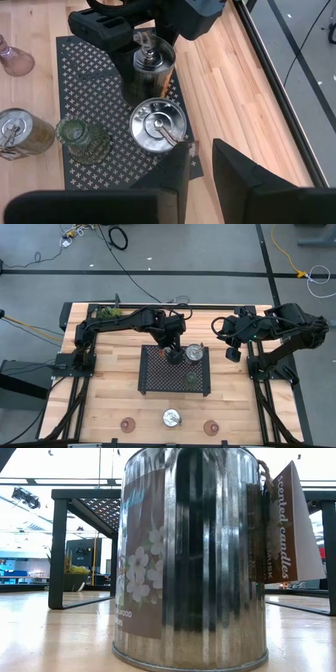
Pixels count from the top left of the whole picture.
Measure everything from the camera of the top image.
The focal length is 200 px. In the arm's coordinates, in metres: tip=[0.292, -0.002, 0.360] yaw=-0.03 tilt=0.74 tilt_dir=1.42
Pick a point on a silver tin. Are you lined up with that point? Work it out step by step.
Silver tin: pixel (148, 68)
Spot straight below the gripper: (169, 180)
Offset right in the picture ≈ -0.043 m
Offset up in the picture ≈ 0.131 m
Picture right, in the arm's axes = (cos(yaw), sin(yaw)) = (cos(-0.03), sin(-0.03)) = (1.000, -0.030)
Picture up, in the arm's axes = (-sin(yaw), cos(yaw)) = (0.030, 1.000)
Move = offset right · picture right + offset up · picture up = -0.043 · (1.000, -0.030) + 0.131 · (0.030, 1.000) = (-0.039, 0.132) m
New position = tip + move = (0.292, -0.002) + (-0.039, 0.132) = (0.253, 0.130) m
Distance to move = √((-0.039)² + 0.132²) = 0.138 m
Lined up (within 0.02 m)? 0.138 ≥ 0.02, so no
